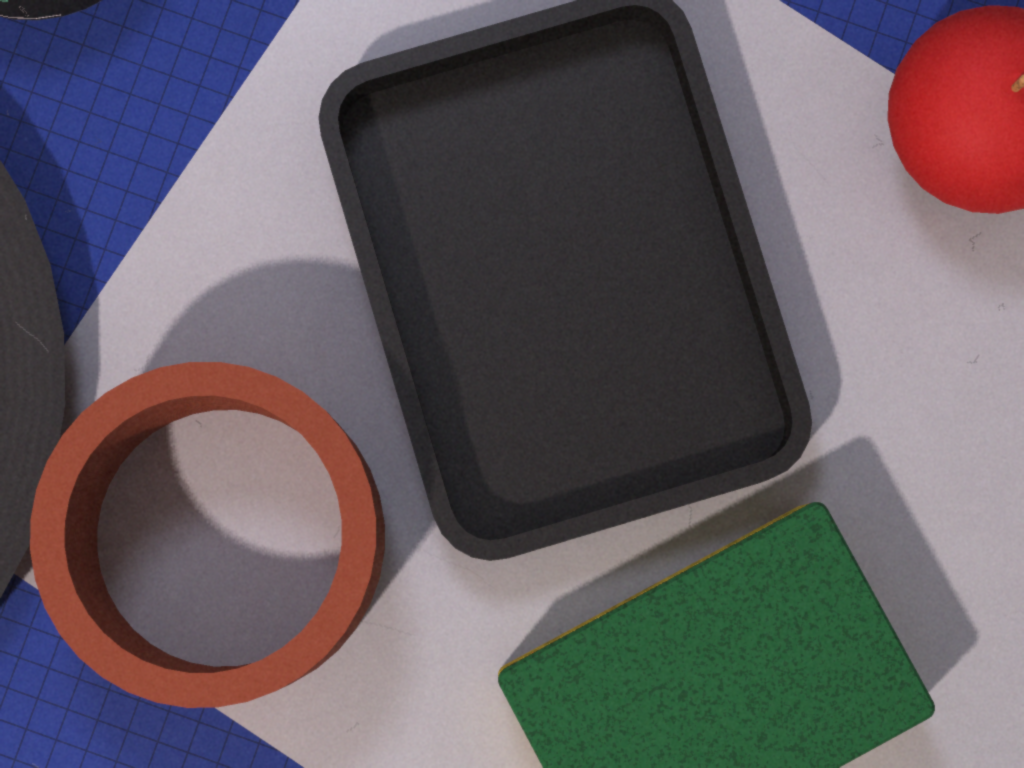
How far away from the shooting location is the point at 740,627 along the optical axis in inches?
23.35

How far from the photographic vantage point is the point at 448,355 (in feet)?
2.058

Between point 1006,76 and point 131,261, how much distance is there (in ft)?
0.854

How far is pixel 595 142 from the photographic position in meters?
0.634

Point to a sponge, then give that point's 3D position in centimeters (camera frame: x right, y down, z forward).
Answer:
[727, 664], at (6.1, 7.9, 59.2)

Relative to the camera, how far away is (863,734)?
59.0cm

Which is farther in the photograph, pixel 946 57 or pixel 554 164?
pixel 554 164

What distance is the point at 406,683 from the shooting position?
0.621 metres

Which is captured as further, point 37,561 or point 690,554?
point 690,554

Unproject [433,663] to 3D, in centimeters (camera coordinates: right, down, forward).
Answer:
(-2.3, 8.2, 62.2)

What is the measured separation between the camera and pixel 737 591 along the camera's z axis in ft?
1.949

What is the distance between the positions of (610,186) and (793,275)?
0.061 m

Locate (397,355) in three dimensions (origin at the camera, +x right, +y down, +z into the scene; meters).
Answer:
(-0.033, -0.008, 0.611)

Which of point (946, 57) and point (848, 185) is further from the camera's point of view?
point (848, 185)

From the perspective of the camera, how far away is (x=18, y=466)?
0.611 metres

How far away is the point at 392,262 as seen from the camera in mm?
630

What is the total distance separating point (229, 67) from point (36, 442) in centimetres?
12.7

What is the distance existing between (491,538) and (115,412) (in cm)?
11.8
